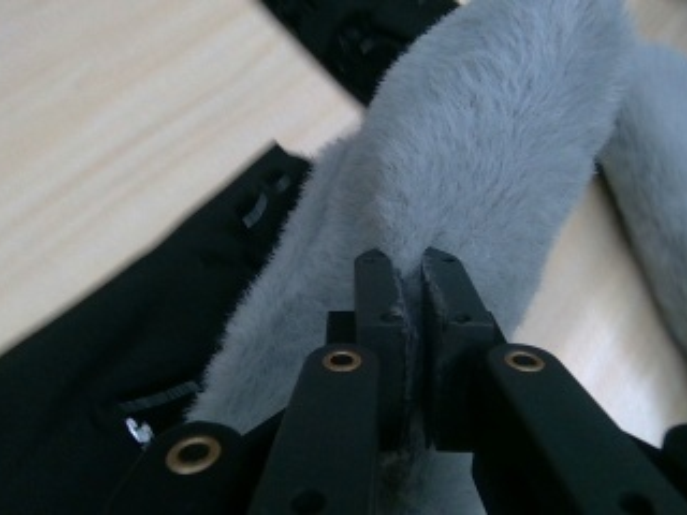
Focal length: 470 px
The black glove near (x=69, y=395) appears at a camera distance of 16.7 centimeters.
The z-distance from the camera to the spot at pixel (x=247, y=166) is 21.1 centimeters.
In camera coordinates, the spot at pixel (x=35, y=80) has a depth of 24.9 centimeters.
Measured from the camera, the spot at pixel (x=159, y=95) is 24.8 centimeters away.
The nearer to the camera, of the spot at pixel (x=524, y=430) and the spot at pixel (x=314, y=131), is the spot at pixel (x=524, y=430).
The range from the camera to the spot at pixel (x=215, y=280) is 18.5 centimeters.
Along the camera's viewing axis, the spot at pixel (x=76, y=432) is 16.5 centimeters out.
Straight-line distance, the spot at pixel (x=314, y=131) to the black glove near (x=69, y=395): 15.8 centimeters.
